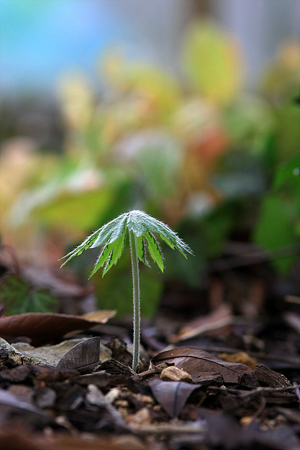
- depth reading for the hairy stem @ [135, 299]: 13 inches.
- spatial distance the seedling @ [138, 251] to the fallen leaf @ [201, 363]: 3 inches.
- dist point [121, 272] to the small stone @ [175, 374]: 8 inches.
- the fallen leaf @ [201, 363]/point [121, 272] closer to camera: The fallen leaf @ [201, 363].
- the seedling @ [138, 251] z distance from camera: 13 inches.
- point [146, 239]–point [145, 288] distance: 7 inches.
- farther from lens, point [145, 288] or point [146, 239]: Point [145, 288].
